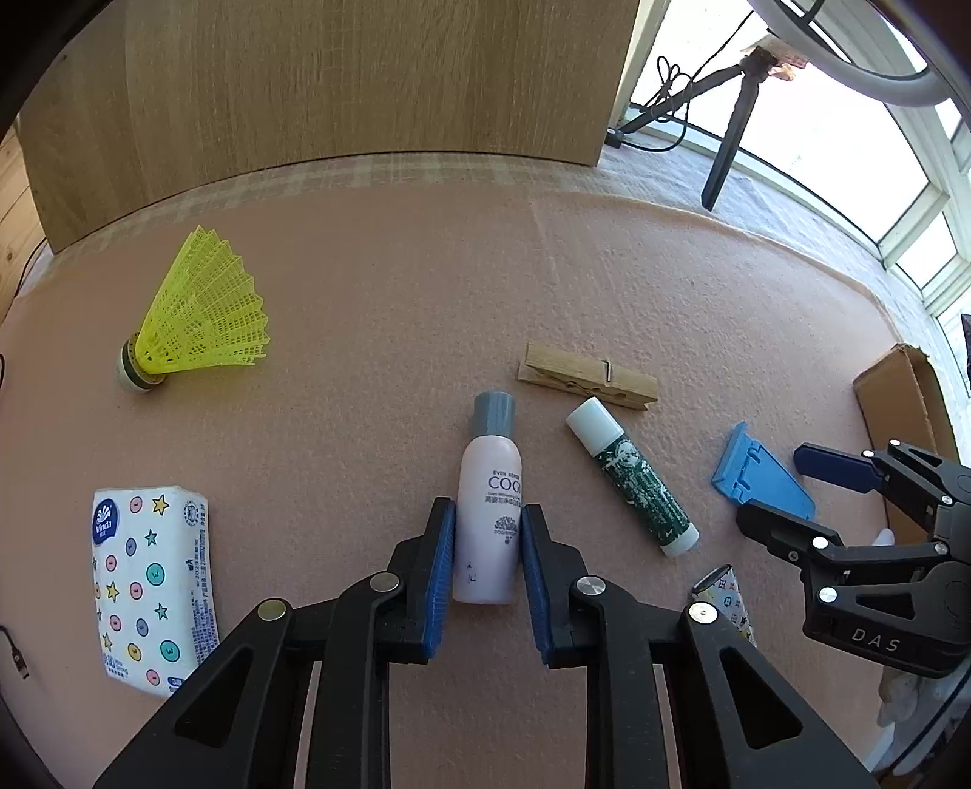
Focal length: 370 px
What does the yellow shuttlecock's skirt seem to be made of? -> It seems to be made of plastic mesh.
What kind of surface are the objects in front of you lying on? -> They are lying on a flat surface covered with a pinkish-tan cloth.
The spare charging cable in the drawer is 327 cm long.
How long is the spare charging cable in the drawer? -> 327 cm
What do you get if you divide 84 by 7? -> 12
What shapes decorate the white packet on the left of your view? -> Colourful stars and round dots
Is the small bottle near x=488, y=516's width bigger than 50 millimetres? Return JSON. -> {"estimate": false}
